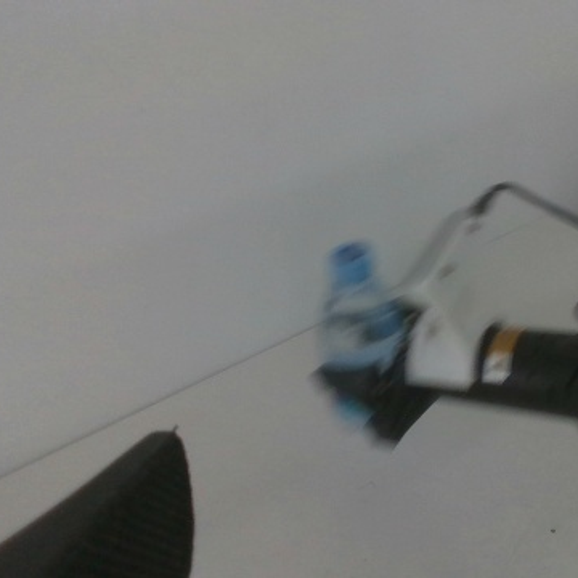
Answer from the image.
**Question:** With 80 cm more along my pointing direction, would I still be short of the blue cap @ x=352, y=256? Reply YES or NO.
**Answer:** NO

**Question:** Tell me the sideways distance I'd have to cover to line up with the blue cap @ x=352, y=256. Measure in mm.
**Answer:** The horizontal offset in the image from the tool tip to the blue cap @ x=352, y=256 is 30 mm left.

